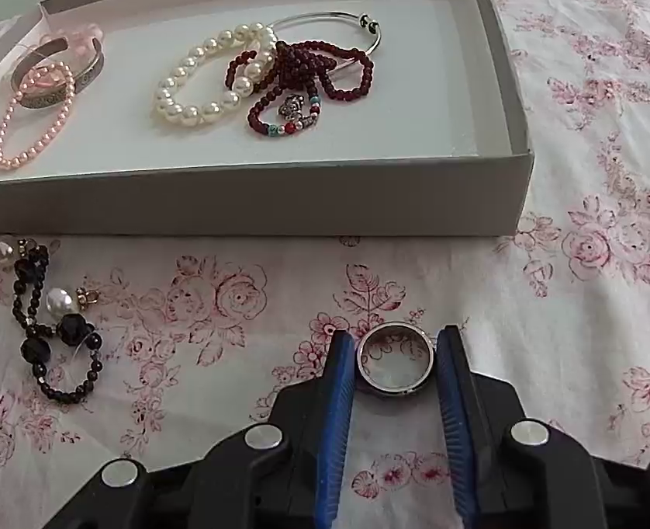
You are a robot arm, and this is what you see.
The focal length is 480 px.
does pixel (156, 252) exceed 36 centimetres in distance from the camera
No
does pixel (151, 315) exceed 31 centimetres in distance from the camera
No
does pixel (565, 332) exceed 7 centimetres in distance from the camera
Yes
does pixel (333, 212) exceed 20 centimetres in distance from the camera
No
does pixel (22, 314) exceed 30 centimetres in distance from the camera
No
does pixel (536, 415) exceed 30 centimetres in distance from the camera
No
